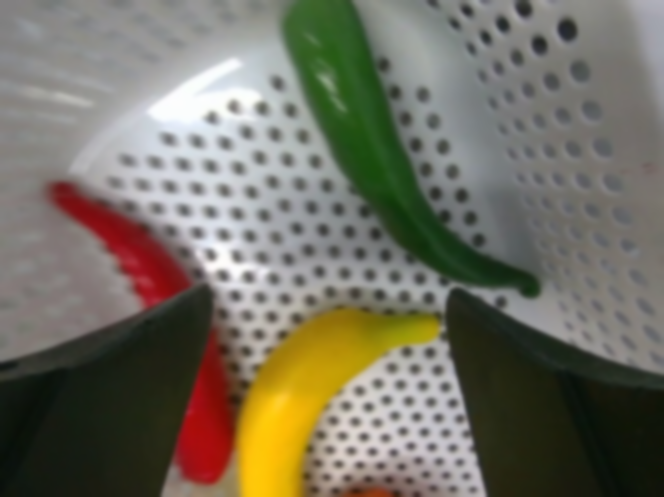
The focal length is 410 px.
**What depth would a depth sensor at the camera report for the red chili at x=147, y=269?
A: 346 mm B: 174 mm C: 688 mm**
B

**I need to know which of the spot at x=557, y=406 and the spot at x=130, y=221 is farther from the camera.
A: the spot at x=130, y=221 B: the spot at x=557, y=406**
A

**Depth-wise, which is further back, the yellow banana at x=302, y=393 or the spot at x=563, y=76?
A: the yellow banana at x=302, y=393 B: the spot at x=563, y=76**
A

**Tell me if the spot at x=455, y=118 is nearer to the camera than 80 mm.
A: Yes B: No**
B

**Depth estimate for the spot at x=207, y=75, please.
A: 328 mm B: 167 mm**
B

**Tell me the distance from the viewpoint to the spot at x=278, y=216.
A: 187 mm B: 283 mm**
A

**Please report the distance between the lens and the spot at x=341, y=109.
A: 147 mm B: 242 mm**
A

